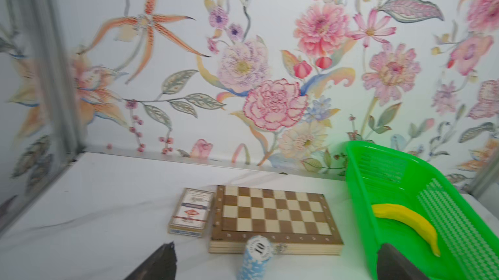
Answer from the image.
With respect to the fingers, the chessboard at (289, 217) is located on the right.
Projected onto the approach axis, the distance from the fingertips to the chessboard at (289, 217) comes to 25.0 centimeters.
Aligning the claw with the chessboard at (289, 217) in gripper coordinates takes 2.9 centimeters right and 24.0 centimeters down.
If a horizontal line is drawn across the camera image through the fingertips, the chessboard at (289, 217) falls above it.
